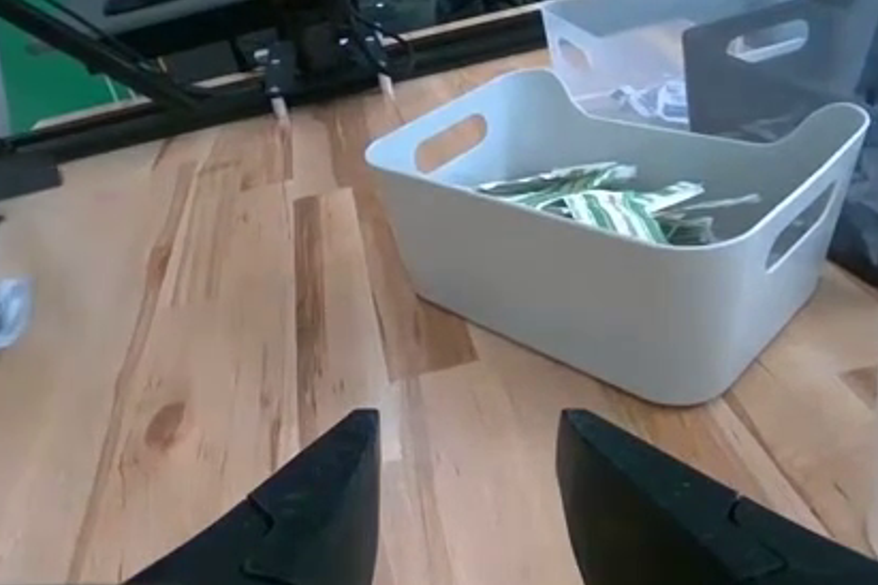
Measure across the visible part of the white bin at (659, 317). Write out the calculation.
True span ≈ 19.6 cm
Opposite edges: (389, 213), (820, 261)
Span in the image = √((820 − 389)² + (261 − 213)²) = 434 px
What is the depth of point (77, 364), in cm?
39.8
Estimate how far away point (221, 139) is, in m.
0.680
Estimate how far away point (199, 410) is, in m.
0.342
